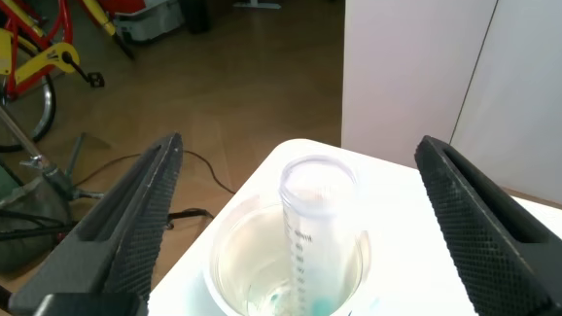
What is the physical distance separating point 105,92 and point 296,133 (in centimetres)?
145.0

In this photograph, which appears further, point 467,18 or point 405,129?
point 405,129

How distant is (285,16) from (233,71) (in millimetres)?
996

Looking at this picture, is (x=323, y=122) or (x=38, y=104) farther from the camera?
(x=38, y=104)

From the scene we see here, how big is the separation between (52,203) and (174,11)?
228.0 cm

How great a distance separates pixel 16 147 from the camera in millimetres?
1657

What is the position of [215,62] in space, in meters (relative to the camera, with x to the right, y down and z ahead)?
(-0.485, -0.704, 2.299)

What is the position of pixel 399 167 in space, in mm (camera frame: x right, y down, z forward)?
(110, 9, 297)

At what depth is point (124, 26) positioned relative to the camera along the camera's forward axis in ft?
8.763

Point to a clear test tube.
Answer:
(316,236)

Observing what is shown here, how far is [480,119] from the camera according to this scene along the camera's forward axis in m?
1.047

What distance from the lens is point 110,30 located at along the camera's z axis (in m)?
2.187

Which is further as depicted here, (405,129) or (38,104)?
(38,104)

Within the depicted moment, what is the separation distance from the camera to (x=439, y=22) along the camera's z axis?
846 millimetres

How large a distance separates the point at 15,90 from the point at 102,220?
209.5cm

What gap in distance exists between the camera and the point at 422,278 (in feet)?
0.722

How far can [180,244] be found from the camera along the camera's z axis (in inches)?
46.52

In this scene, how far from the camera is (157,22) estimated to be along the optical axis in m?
2.737
